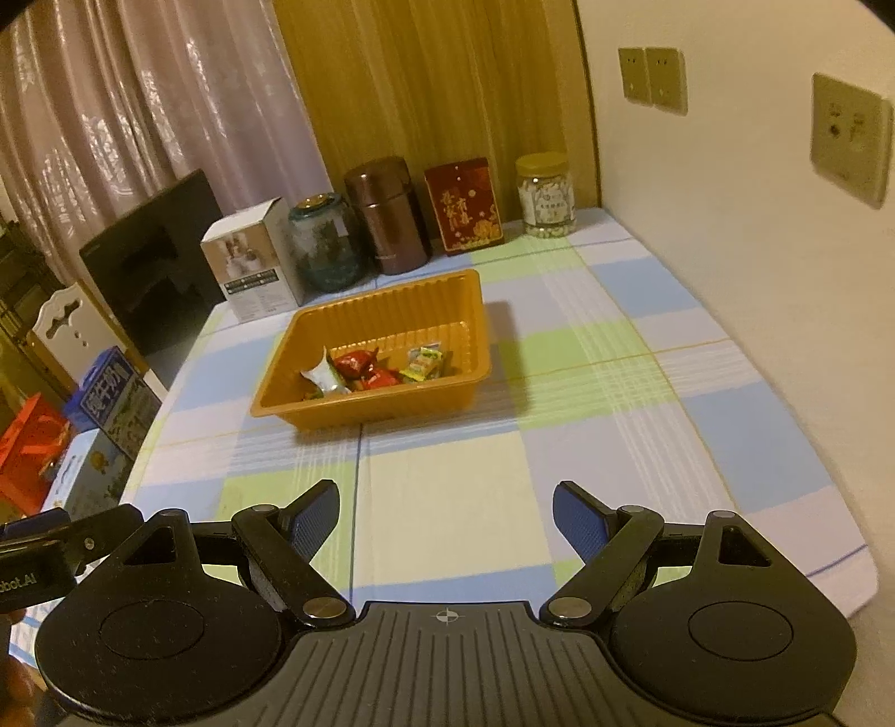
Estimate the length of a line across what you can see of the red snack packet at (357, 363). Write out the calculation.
Actual size ≈ 5.3 cm
Edges: (336, 370), (376, 358)
Apparent size = √((376 - 336)² + (370 - 358)²) = 42 px
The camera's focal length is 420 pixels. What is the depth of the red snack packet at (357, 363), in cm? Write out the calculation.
Distance = focal length × actual size / apparent size = 420 × 5.3 / 42 = 53.0 cm
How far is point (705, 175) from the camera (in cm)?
39.1
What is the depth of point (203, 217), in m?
0.893
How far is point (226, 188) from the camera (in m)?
1.375
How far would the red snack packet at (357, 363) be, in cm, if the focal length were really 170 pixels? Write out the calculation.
Distance = focal length × actual size / apparent size = 170 × 5.3 / 42 = 21.5 cm
